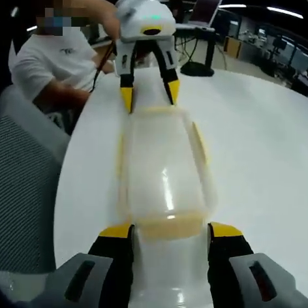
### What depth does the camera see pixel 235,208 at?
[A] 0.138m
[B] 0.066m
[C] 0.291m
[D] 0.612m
A

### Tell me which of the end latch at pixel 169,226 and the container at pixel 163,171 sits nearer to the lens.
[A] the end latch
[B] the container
A

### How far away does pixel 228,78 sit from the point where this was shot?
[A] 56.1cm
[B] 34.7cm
B

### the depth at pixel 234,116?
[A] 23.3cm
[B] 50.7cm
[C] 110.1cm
A

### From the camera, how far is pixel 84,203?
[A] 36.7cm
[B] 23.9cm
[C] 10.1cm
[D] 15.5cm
D

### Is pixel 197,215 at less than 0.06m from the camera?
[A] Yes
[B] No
B

